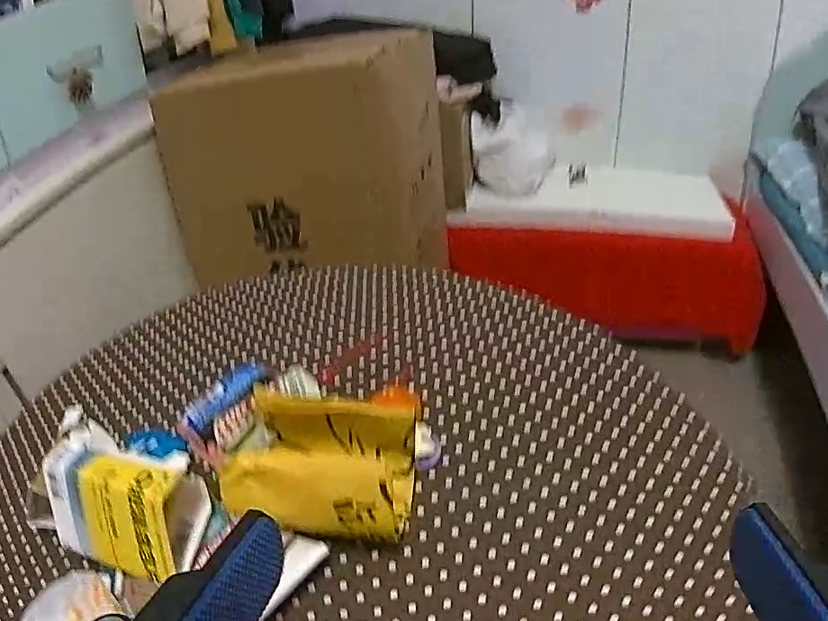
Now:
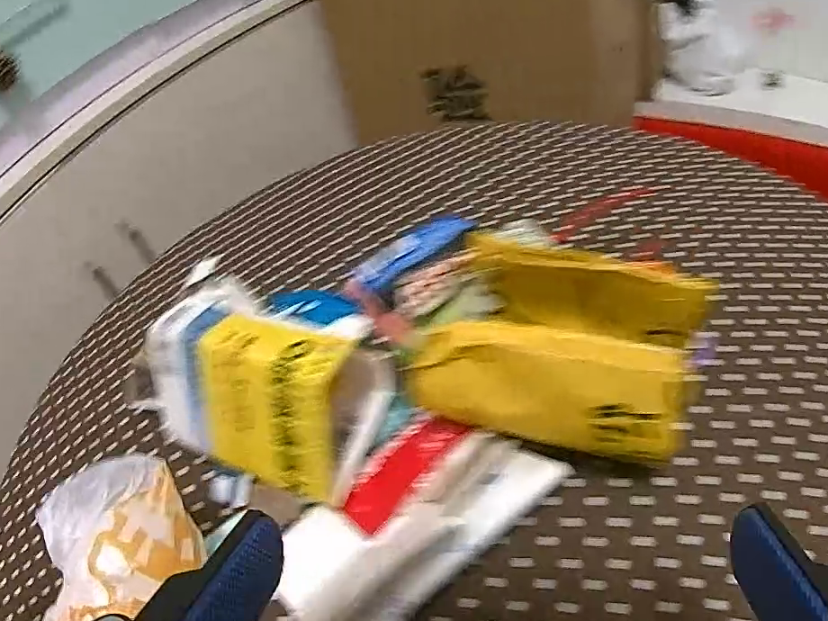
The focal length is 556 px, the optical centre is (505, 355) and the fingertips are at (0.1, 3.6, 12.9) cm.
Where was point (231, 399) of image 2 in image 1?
[104, 516]
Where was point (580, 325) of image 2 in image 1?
[330, 447]
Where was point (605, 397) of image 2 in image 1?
[342, 498]
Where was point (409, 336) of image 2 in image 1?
[221, 462]
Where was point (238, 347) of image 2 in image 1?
[107, 477]
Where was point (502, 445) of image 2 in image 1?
[286, 536]
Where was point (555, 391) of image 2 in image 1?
[309, 496]
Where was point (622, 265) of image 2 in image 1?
[353, 404]
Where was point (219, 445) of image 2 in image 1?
[98, 550]
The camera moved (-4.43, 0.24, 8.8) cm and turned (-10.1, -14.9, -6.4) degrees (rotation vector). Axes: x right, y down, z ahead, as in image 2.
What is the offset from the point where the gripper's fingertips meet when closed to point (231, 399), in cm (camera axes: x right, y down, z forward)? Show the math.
Match in image 1: (104, 516)
Lens distortion: too large to triangulate
Estimated depth ≈ 18.4 cm
Right of the camera ≈ -9.9 cm
Down from the camera ≈ 1.6 cm
From the fingertips = (right, down, depth) − fingertips = (-9.9, 1.6, 18.4) − (0.1, 3.6, 12.9) = (-10.0, -2.0, 5.5) cm
Would the fingertips close on that exact spot? no
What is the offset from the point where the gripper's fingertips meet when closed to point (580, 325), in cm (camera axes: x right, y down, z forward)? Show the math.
Match in image 1: (330, 447)
Lens distortion: too large to triangulate
Estimated depth ≈ 20.1 cm
Right of the camera = (x − centre x) × depth ÷ focal length = (580 − 505) × 20.1 ÷ 556 = 2.7 cm
Down from the camera = (y − centre y) × depth ÷ focal length = (325 − 355) × 20.1 ÷ 556 = -1.1 cm
From the fingertips = (right, down, depth) − fingertips = (2.7, -1.1, 20.1) − (0.1, 3.6, 12.9) = (2.6, -4.7, 7.2) cm
Would the fingertips close on that exact spot? no
